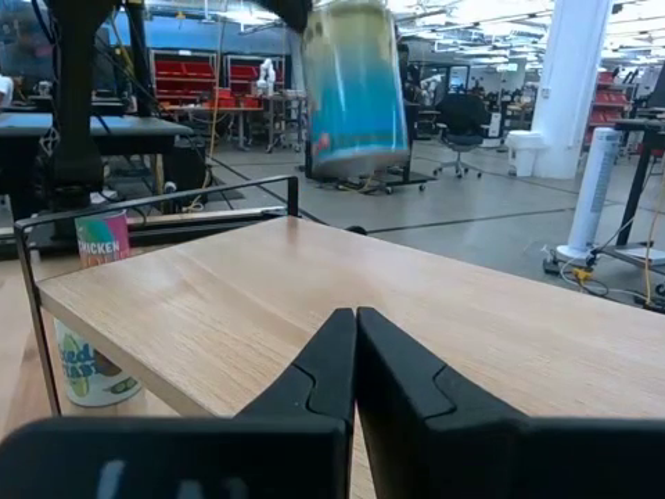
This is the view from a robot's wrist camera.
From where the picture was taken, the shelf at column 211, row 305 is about 21.3 cm away.
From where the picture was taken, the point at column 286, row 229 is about 32.9 cm away.
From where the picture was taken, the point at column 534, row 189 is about 475.2 cm away.
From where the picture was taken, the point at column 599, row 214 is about 297.2 cm away.
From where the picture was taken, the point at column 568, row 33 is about 449.9 cm away.
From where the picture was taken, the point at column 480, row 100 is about 484.1 cm away.
